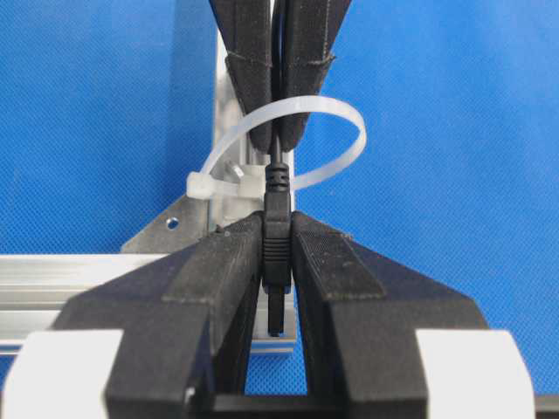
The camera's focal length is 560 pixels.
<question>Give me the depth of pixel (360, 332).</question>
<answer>Looks like 70 mm.</answer>
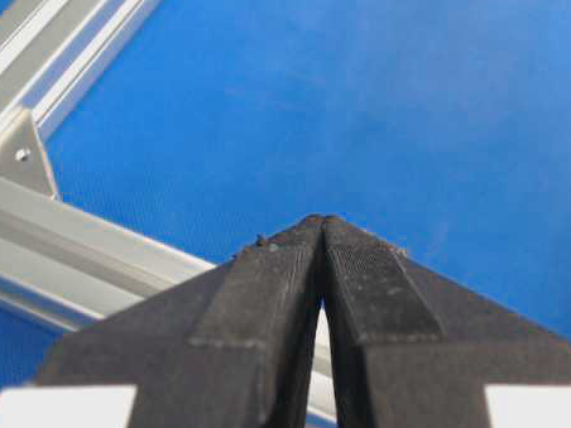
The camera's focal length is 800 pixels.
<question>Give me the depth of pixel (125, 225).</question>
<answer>Looks like 276 mm.</answer>
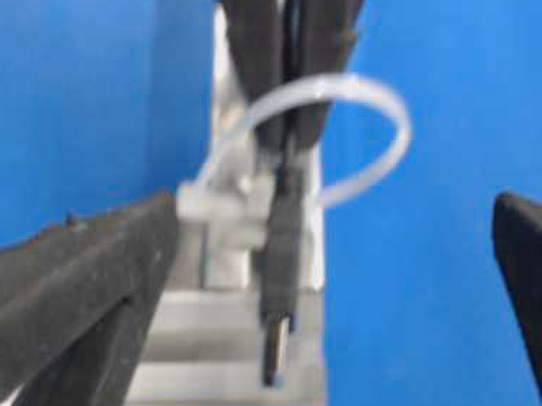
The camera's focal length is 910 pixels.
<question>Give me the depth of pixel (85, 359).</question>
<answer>Looks like 128 mm.</answer>
